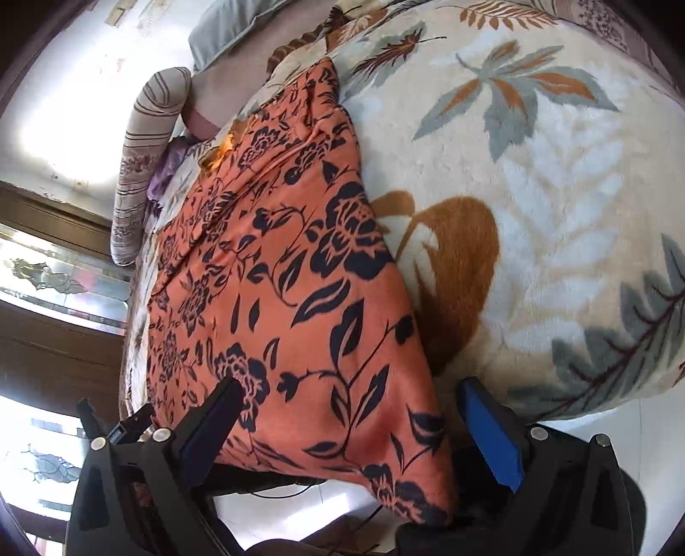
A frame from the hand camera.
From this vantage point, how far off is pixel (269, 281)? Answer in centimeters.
Roughly 18.8 centimeters.
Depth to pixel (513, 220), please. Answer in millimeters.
Roughly 107 millimeters.
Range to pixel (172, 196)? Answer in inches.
Roughly 24.3 inches.
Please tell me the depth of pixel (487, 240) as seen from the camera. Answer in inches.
Roughly 4.5 inches.
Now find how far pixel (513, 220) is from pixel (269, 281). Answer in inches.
Roughly 6.4 inches.
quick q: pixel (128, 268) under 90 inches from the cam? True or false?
True.
